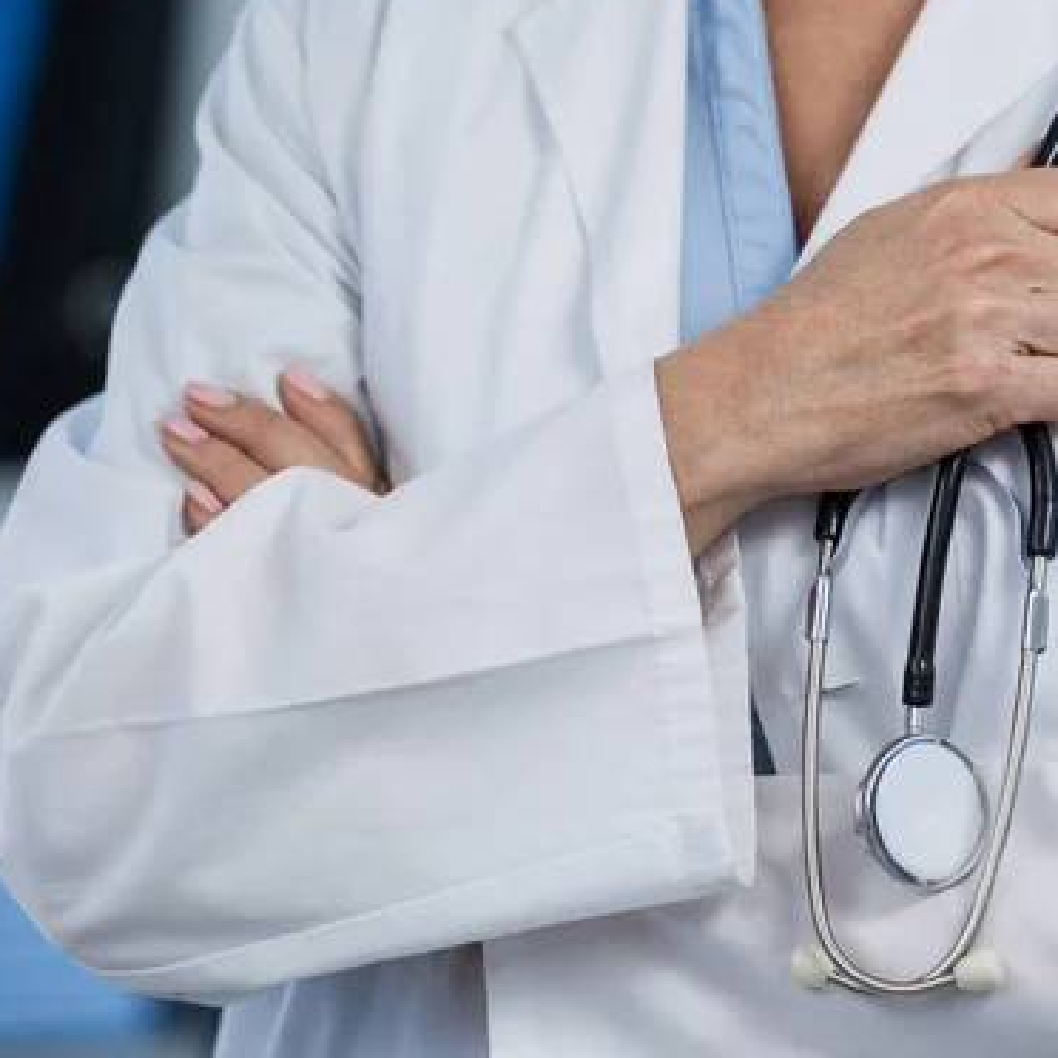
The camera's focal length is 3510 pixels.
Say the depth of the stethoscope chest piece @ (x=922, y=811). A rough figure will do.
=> The stethoscope chest piece @ (x=922, y=811) sits about 99 cm away.
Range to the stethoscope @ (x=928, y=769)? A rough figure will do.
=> It's about 99 cm away.
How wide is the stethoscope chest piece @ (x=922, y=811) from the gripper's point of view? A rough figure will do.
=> I'd say 4 cm.
